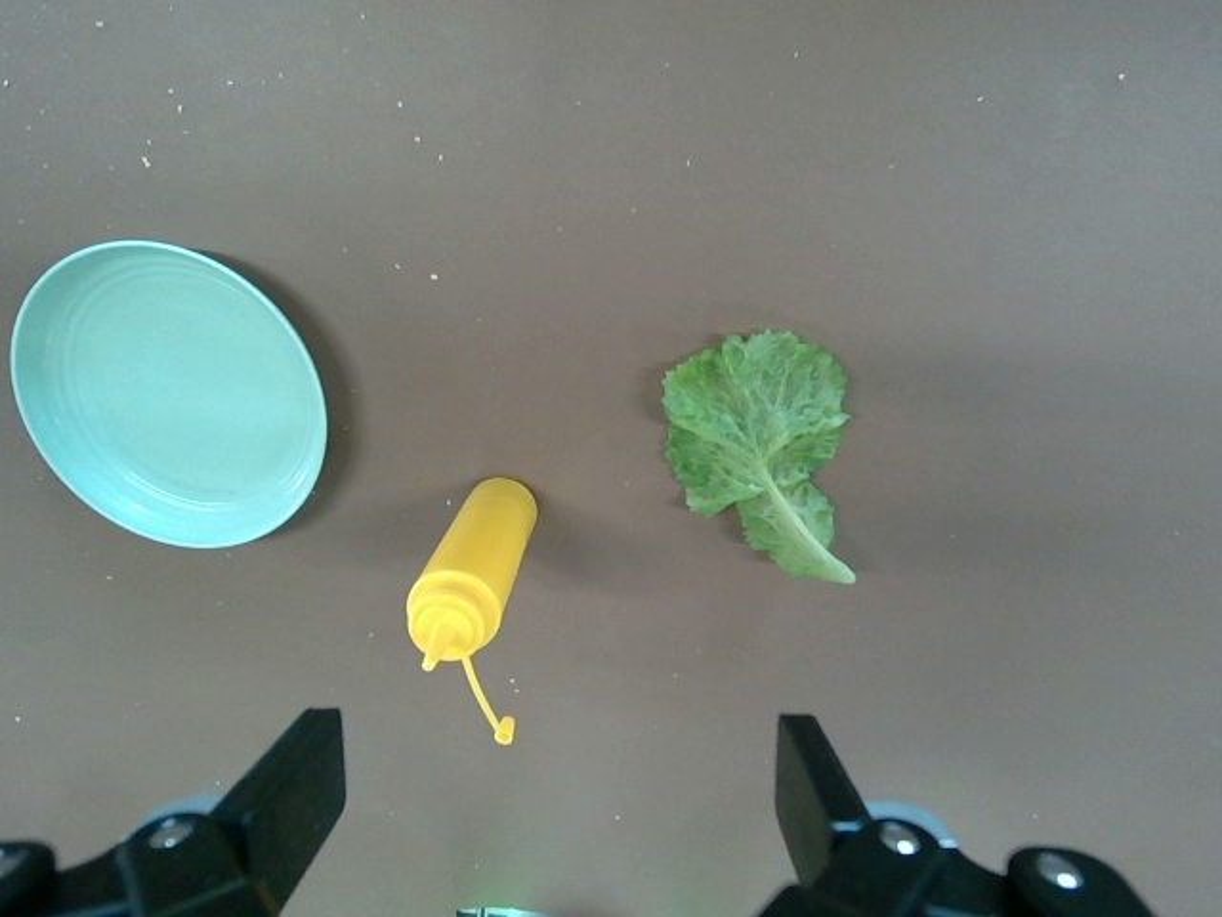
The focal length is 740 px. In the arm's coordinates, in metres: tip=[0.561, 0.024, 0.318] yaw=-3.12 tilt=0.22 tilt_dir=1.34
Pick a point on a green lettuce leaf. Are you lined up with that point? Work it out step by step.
Green lettuce leaf: pixel (760, 444)
Going straight down, the gripper lands at: (621, 390)
Gap right in the image ≈ 0.084 m
Gap up in the image ≈ -0.028 m
Image right, in the arm's axes = (cos(yaw), sin(yaw)) = (cos(-3.12), sin(-3.12)) = (-1.000, -0.022)
Image up, in the arm's axes = (-sin(yaw), cos(yaw)) = (0.022, -1.000)
Move = gap right · image right + gap up · image up = 0.084 · (-1.000, -0.022) + (-0.028) · (0.022, -1.000) = (-0.085, 0.026) m
New position = tip + move = (0.561, 0.024) + (-0.085, 0.026) = (0.476, 0.050) m
Length of the move = √((-0.085)² + 0.026²) = 0.089 m
Lined up (within 0.02 m)? 0.089 ≥ 0.02, so no
